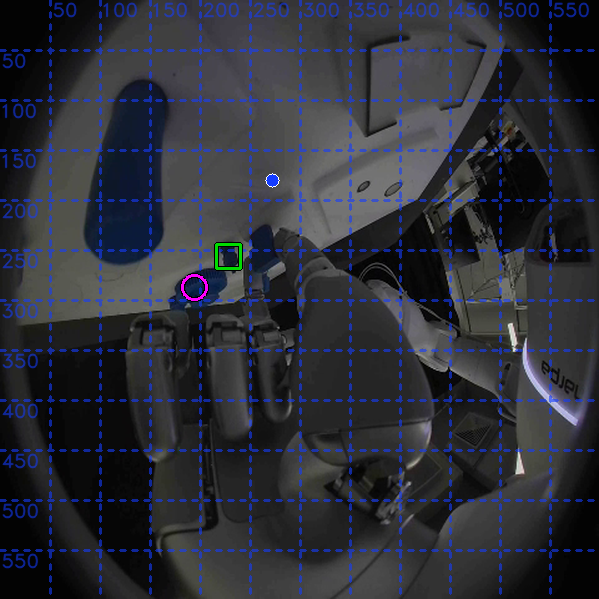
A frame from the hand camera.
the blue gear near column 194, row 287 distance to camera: 15.7 centimetres
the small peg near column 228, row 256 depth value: 14.0 centimetres
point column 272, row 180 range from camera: 9.7 centimetres
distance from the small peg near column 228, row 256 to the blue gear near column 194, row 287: 5.4 centimetres
